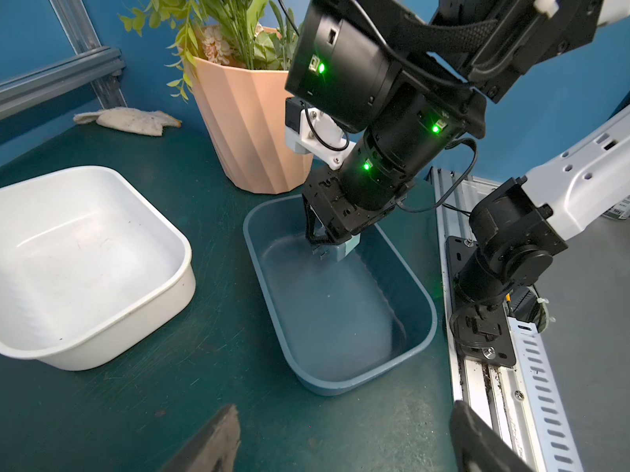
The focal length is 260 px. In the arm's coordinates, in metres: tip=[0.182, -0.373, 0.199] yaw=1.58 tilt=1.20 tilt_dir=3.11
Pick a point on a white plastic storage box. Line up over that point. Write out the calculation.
White plastic storage box: pixel (82, 276)
Where the gripper would land: (319, 461)
Error right in the picture: about -0.289 m
Error up in the picture: about 0.159 m
Picture right, in the arm's axes = (cos(yaw), sin(yaw)) = (cos(1.58), sin(1.58)) = (-0.009, 1.000)
Picture up, in the arm's axes = (-sin(yaw), cos(yaw)) = (-1.000, -0.009)
Move = error right * picture right + error up * picture up = -0.289 * (-0.009, 1.000) + 0.159 * (-1.000, -0.009) = (-0.156, -0.290) m
Target = tip + move = (0.182, -0.373) + (-0.156, -0.290) = (0.026, -0.663) m
Distance to move = sqrt((-0.156)^2 + (-0.290)^2) = 0.329 m
Lined up before moving (within 0.02 m)? 0.329 >= 0.02, so no
